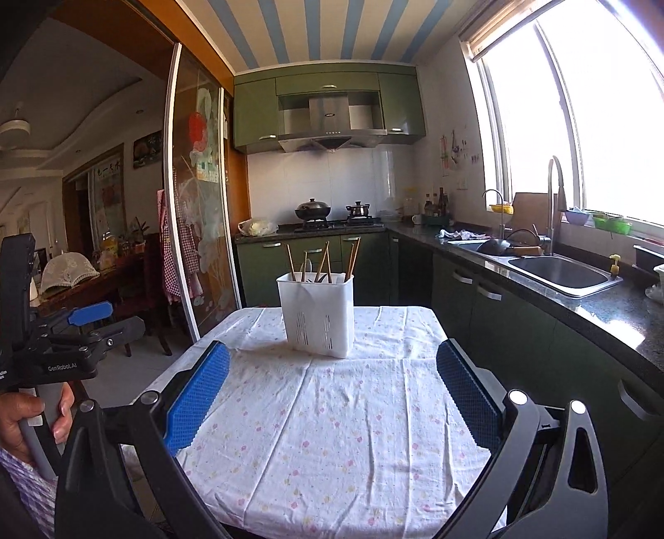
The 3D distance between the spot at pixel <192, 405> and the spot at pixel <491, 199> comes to 1.836 meters.
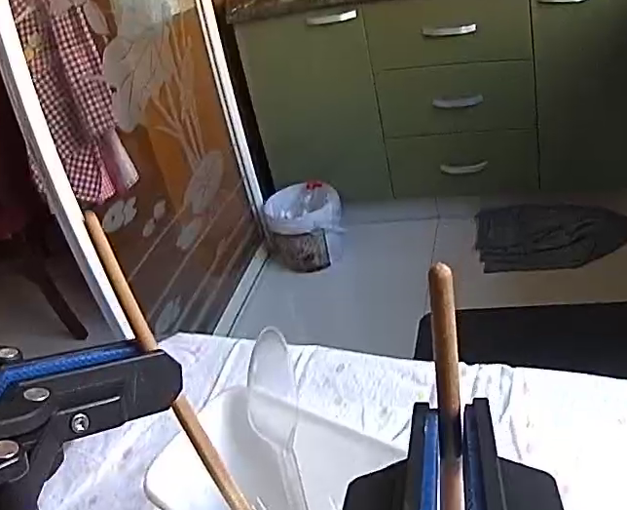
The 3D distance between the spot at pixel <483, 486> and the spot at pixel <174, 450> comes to 0.160 meters.
